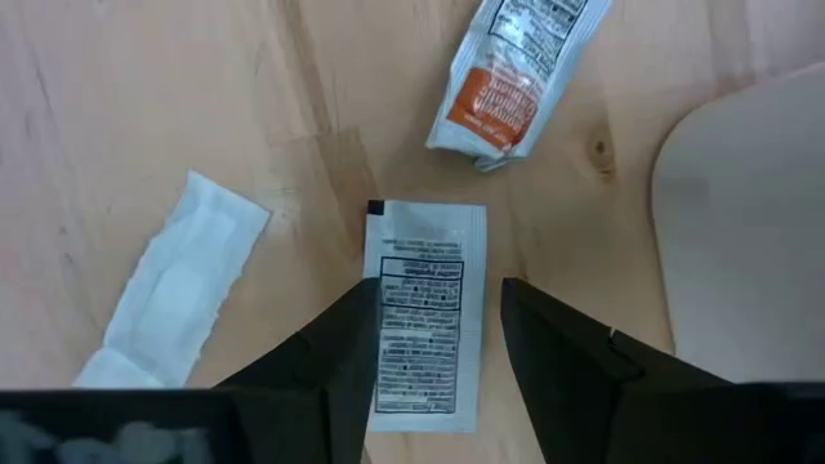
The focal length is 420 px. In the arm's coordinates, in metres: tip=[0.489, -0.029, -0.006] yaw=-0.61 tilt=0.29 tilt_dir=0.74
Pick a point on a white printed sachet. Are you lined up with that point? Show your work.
White printed sachet: pixel (426, 303)
Spot straight below the gripper: (450, 301)
Error right in the picture ≈ -0.006 m
Error up in the picture ≈ 0.000 m
Picture right, in the arm's axes = (cos(yaw), sin(yaw)) = (cos(-0.61), sin(-0.61)) = (0.820, -0.573)
Picture up, in the arm's axes = (-sin(yaw), cos(yaw)) = (0.573, 0.820)
Move = error right × picture right + error up × picture up = -0.006 × (0.820, -0.573) + 0.000 × (0.573, 0.820) = (-0.005, 0.003) m
Goal = tip + move = (0.489, -0.029) + (-0.005, 0.003) = (0.484, -0.026) m
Distance to move = √((-0.005)² + 0.003²) = 0.006 m
Lined up (within 0.02 m)? 0.006 < 0.02, so yes
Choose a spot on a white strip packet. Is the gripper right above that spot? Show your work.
White strip packet: pixel (174, 277)
Spot straight below the gripper: (450, 301)
Error right in the picture ≈ -0.068 m
Error up in the picture ≈ 0.008 m
Picture right, in the arm's axes = (cos(yaw), sin(yaw)) = (cos(-0.61), sin(-0.61)) = (0.820, -0.573)
Picture up, in the arm's axes = (-sin(yaw), cos(yaw)) = (0.573, 0.820)
Move = error right × picture right + error up × picture up = -0.068 × (0.820, -0.573) + 0.008 × (0.573, 0.820) = (-0.051, 0.046) m
Goal = tip + move = (0.489, -0.029) + (-0.051, 0.046) = (0.438, 0.017) m
Distance to move = √((-0.051)² + 0.046²) = 0.069 m
Lined up (within 0.02 m)? 0.069 ≥ 0.02, so no
